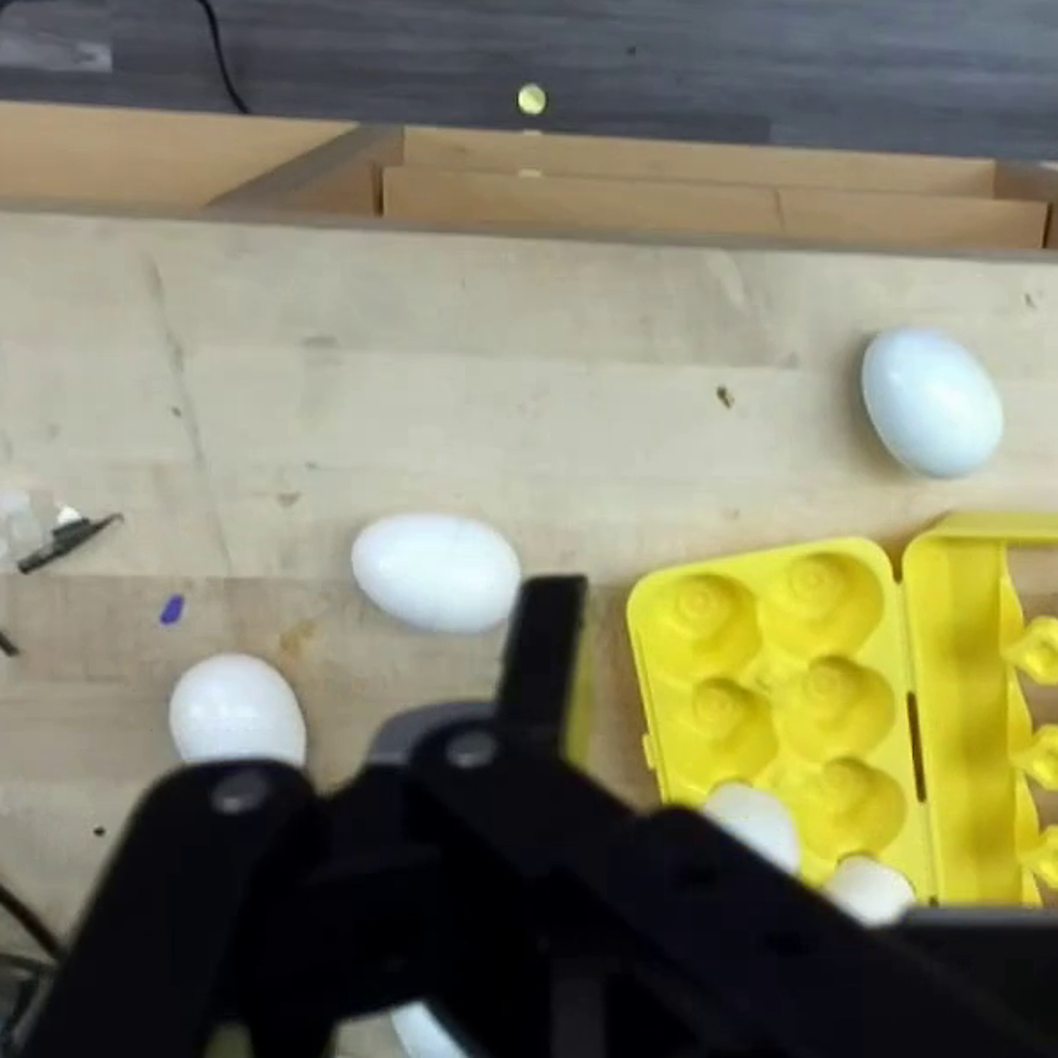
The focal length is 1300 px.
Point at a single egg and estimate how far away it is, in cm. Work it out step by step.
Pixel: (932, 403)
Edge pixels: (885, 331), (972, 471)
Span in the image = sqrt((972 - 885)^2 + (471 - 331)^2) = 165 px
Real span: about 6.1 cm
Distance from the camera = focal length * real span / span in the image = 1300 * 6.1 / 165 = 48.1 cm
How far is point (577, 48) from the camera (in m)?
1.47
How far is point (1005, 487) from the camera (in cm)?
52.5
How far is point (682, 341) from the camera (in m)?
0.49
